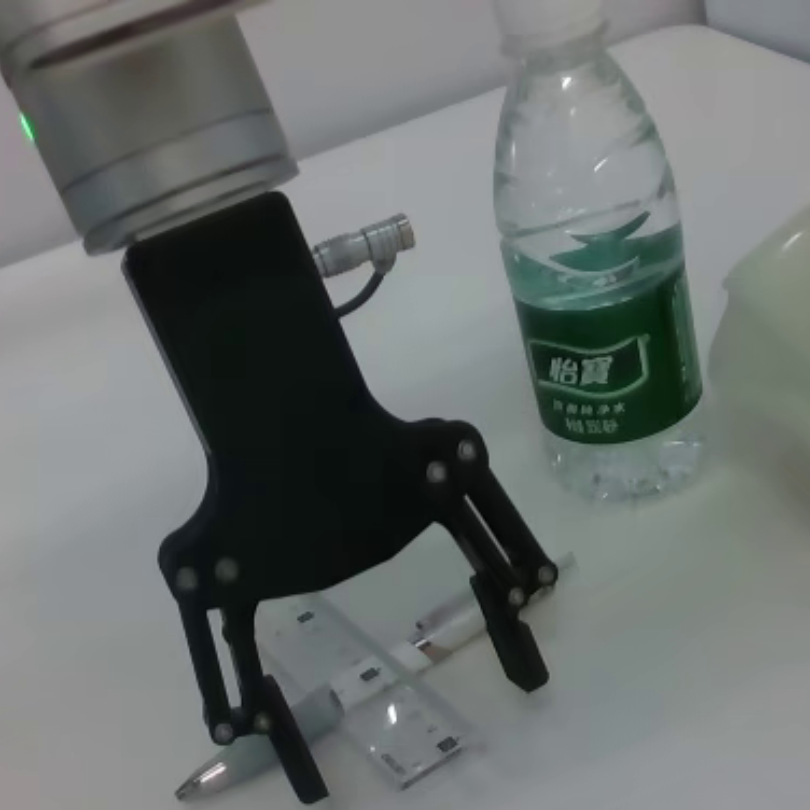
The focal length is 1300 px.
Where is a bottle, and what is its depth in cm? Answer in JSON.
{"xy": [589, 225], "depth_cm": 40.6}
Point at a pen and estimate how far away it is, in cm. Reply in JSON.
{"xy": [455, 623], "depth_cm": 42.7}
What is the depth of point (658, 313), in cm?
42.3
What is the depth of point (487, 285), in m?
0.631
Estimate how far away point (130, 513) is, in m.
0.535
